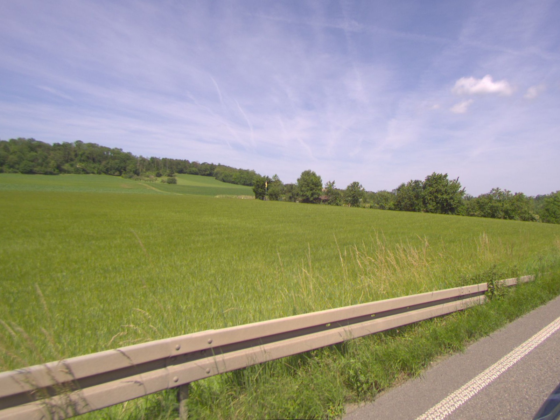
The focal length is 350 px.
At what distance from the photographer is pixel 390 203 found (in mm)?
78032

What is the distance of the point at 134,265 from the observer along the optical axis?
1283 cm

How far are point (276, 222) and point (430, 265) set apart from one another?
18.4 m

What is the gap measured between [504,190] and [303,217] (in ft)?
180

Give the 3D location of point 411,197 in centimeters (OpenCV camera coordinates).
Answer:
(2893, -253, 7518)

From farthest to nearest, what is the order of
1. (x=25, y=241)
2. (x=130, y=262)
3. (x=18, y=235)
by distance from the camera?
(x=18, y=235), (x=25, y=241), (x=130, y=262)

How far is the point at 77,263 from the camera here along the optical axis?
12935 millimetres

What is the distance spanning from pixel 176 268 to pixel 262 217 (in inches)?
901

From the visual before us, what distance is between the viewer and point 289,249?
1747 centimetres

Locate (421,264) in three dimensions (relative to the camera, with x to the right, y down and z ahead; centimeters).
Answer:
(608, 224, 1462)

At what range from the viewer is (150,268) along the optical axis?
12.5 metres

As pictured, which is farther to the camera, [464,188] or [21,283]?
[464,188]

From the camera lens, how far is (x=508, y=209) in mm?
70065

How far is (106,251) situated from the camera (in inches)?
600

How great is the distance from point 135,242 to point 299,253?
878 centimetres

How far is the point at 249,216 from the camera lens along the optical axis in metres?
35.6

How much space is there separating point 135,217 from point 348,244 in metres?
20.0

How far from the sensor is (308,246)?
59.3 ft

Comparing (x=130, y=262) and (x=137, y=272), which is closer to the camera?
(x=137, y=272)

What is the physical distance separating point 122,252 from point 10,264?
3807mm

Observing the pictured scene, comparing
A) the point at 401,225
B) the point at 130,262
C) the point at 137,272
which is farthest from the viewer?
the point at 401,225

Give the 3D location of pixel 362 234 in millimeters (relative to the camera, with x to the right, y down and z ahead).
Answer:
(5999, 1709, 24954)

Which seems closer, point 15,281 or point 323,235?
point 15,281
